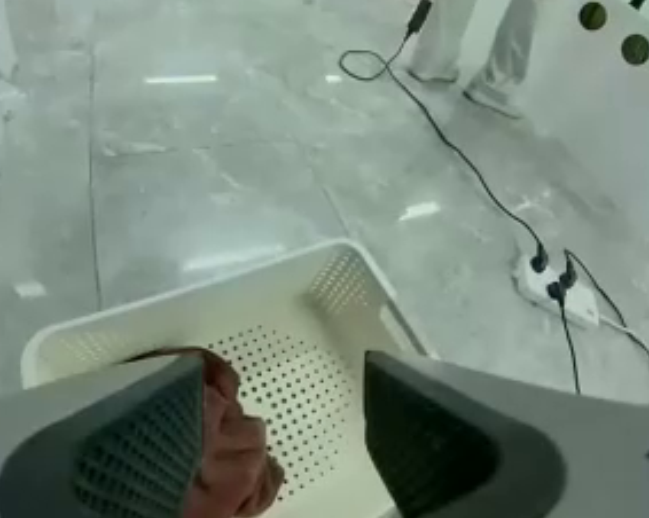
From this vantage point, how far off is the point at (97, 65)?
60.2 centimetres
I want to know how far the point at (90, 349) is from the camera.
29.2 centimetres
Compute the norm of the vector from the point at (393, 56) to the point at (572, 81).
72.2 centimetres
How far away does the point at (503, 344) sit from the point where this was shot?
60.9 centimetres
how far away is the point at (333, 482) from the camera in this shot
40.8 centimetres
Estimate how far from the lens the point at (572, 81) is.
109.6 centimetres
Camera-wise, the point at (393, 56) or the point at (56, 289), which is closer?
The point at (56, 289)
